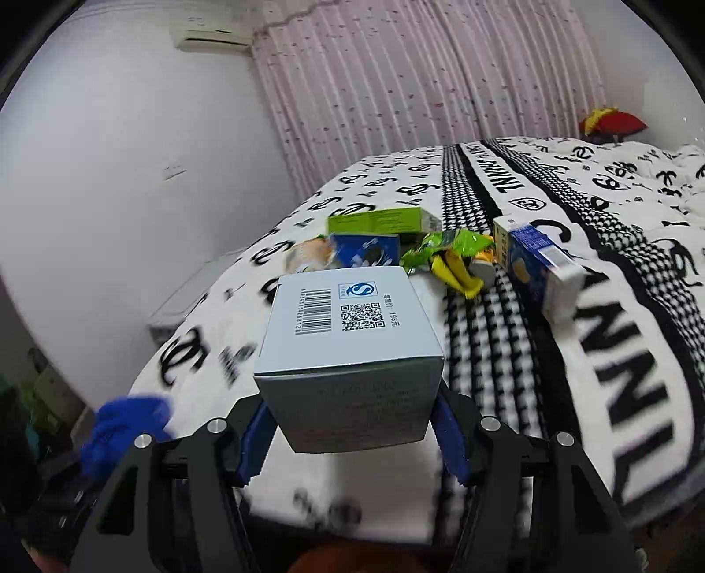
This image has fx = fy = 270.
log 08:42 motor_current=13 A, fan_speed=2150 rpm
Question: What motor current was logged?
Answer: 13 A

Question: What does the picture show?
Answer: A black gripper holds a pale box over a bed with black-and-white patterned bedding, where several other packages lie in front of a curtain.

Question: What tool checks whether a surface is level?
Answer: A spirit level

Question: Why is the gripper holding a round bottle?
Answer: It isn't a bottle; the gripper is holding a pale box with a barcode and a QR code.

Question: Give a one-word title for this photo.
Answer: Bedroom

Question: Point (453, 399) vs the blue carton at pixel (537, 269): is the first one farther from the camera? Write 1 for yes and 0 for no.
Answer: 0

